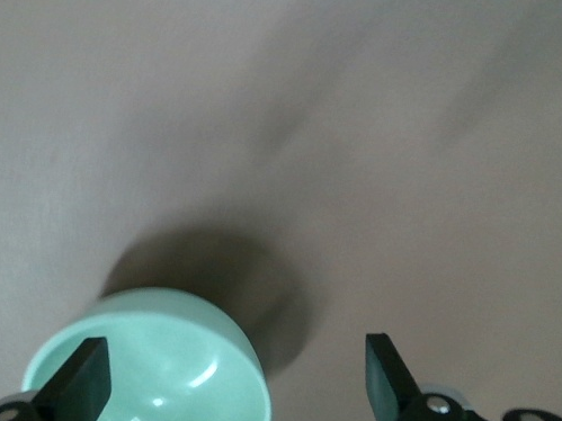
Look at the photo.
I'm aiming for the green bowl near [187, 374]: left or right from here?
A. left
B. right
A
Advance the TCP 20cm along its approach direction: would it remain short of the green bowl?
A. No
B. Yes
A
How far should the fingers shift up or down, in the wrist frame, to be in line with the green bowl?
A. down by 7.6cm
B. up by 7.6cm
A
